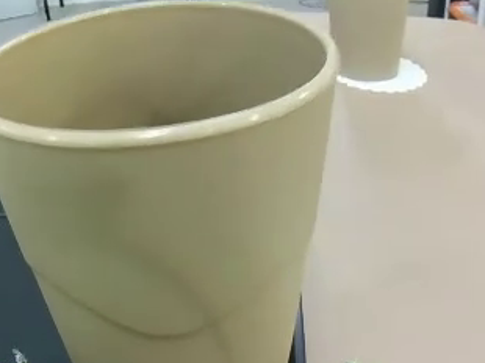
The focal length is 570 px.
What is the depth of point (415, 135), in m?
0.404
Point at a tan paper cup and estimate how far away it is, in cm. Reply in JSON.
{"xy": [152, 136], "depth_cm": 9.2}
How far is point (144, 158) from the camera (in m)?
0.094
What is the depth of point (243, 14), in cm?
14.8
